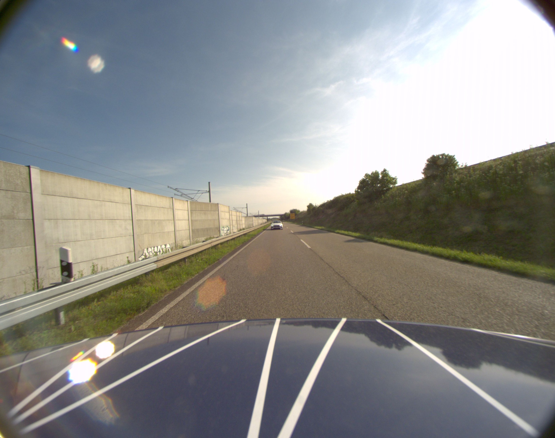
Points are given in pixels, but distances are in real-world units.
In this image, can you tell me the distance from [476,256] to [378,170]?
72.4 feet

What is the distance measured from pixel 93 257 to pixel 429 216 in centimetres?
2018

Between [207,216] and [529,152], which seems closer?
[529,152]

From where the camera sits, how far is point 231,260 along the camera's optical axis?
27.6 feet

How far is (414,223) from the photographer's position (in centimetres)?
1411

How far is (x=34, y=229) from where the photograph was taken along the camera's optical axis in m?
7.45

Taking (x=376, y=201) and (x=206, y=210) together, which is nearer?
(x=206, y=210)

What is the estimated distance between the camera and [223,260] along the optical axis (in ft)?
27.3

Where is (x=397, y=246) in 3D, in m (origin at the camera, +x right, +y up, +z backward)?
(5.61, -1.20, -9.21)

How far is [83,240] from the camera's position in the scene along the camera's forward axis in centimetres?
929

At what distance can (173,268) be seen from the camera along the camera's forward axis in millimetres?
6535

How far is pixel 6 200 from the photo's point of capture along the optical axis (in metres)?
6.75

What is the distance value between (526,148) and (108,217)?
2451cm

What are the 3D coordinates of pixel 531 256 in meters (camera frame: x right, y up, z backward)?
(8.56, -1.19, -6.60)

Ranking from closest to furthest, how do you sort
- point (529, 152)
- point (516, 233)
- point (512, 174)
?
point (516, 233), point (512, 174), point (529, 152)

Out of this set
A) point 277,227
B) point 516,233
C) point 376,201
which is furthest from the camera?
point 277,227

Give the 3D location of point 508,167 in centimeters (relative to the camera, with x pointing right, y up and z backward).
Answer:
(1340, 313, -1138)

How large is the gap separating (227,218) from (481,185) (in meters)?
26.1

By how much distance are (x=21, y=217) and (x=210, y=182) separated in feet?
71.1

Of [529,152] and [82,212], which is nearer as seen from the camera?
[82,212]

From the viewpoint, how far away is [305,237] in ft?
56.4

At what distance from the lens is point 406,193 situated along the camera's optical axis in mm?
19035

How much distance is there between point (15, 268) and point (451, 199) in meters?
21.7
